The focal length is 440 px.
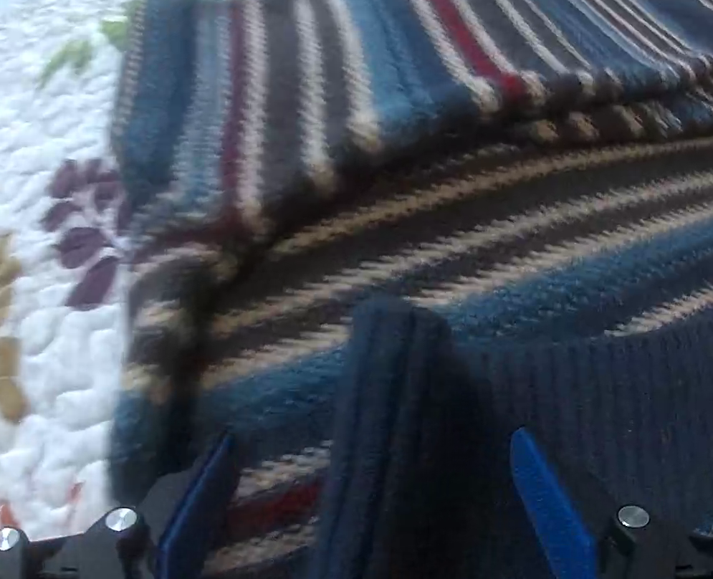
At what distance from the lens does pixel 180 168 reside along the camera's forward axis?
169 mm

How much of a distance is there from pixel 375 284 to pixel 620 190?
12.3cm

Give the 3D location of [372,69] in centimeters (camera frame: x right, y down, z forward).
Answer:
(0.6, -10.3, 18.8)

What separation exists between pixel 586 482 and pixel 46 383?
200 millimetres

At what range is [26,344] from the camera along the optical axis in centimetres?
16.1

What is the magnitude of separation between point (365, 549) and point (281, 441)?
0.050m

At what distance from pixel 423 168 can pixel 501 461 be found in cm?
11.7

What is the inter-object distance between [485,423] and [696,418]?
90 mm

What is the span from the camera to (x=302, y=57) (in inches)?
7.64

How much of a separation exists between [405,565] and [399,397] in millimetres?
52

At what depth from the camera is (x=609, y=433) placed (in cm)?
13.2

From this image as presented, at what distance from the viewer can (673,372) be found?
139 mm

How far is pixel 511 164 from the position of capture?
17.8 cm

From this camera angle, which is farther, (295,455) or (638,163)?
(638,163)

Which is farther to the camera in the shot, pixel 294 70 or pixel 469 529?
pixel 294 70

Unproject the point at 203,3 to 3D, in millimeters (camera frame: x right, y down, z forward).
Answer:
(-93, -172, 214)

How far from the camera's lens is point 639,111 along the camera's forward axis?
0.591ft

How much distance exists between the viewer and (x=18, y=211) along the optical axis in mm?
187

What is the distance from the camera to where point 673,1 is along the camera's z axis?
230 millimetres

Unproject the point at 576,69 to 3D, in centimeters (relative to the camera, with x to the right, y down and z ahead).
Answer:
(10.7, -11.1, 18.0)

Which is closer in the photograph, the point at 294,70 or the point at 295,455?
the point at 295,455
